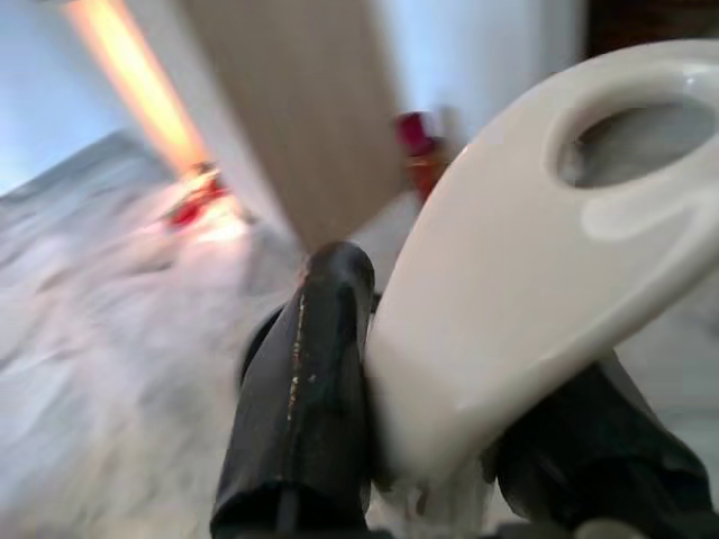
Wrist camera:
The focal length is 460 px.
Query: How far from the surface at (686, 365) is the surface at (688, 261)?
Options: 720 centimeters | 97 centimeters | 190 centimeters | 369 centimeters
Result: 97 centimeters
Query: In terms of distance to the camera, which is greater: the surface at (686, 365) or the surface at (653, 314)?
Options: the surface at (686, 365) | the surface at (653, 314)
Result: the surface at (686, 365)
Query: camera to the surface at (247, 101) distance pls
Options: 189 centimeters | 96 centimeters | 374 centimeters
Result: 96 centimeters
